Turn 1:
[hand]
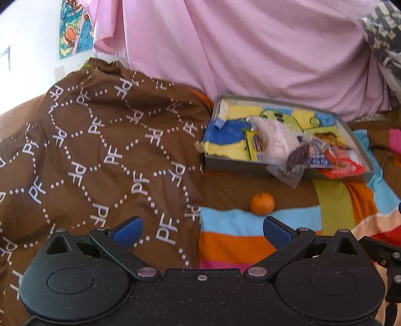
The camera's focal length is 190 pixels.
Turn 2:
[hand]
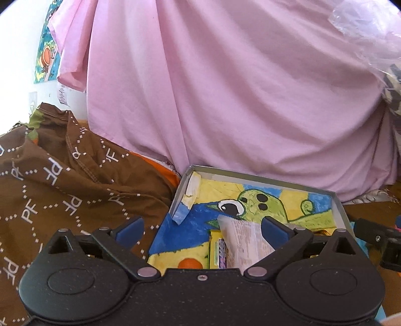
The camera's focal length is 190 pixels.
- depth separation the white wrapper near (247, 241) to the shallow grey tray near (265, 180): 14 cm
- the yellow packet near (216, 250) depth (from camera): 27 cm
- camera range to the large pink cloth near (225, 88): 34 cm
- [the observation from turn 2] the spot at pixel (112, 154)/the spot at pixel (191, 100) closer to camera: the spot at pixel (112, 154)
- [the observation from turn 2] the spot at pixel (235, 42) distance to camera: 31 cm
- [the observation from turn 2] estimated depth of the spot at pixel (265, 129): 36 cm
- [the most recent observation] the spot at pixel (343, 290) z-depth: 4 cm
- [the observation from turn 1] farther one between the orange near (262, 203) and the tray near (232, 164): the tray
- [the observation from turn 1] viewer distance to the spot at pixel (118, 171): 25 cm
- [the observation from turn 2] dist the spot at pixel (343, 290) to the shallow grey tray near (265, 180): 36 cm
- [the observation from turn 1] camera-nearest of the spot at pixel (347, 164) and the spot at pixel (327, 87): the spot at pixel (347, 164)
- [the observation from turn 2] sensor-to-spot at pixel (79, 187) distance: 21 cm
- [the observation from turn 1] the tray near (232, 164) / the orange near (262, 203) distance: 8 cm
